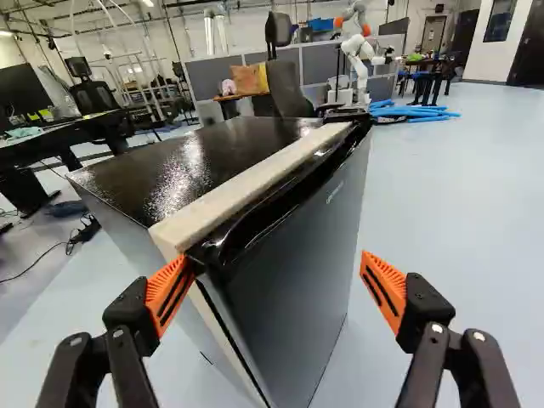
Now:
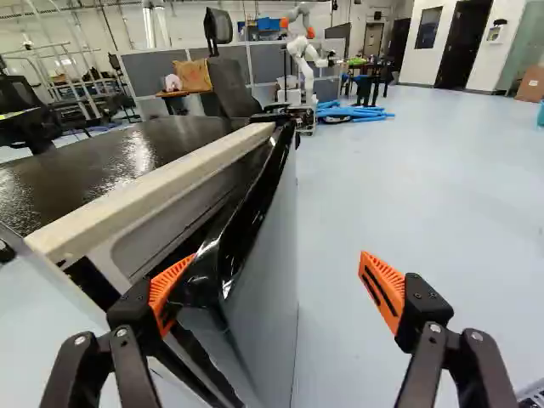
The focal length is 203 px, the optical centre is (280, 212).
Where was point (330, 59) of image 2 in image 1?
[387, 56]
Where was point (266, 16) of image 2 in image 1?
[317, 17]
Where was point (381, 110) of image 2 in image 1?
[442, 109]
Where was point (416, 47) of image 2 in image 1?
[484, 40]
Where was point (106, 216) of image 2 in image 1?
[221, 212]
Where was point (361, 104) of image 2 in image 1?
[419, 103]
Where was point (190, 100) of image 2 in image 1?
[243, 103]
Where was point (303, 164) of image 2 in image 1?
hidden
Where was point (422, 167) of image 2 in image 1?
[495, 175]
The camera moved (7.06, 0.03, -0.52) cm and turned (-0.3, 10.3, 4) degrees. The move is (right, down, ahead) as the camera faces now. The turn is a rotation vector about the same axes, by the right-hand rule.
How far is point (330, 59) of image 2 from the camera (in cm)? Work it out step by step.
In image 1: (387, 56)
Lens distortion: small
Without the rotation = (387, 56) rotated by (0.3, -10.3, -4) degrees = (334, 60)
Shift in x = 334 − 330 = 4 px, too small to triangulate
Estimated depth ≈ 261.2 cm
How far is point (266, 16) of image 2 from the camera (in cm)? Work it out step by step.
In image 1: (317, 17)
Lens distortion: small
Without the rotation = (317, 17) rotated by (0.3, -10.3, -4) degrees = (267, 16)
Shift in x = 267 − 266 = 1 px, too small to triangulate
Estimated depth ≈ 689.7 cm
